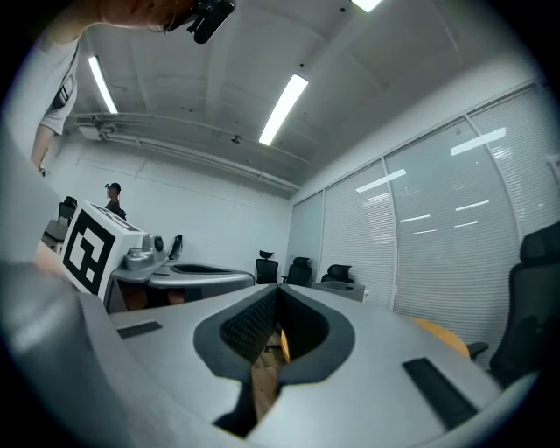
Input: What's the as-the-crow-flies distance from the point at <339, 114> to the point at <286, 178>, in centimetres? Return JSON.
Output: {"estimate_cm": 183.6}
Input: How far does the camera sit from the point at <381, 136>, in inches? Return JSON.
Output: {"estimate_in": 49.7}
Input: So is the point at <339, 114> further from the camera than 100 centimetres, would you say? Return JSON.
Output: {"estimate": true}
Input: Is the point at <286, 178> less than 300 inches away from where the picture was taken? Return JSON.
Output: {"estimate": true}
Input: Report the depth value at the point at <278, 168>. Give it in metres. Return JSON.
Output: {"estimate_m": 3.161}
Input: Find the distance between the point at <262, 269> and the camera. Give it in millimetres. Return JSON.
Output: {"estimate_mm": 2542}
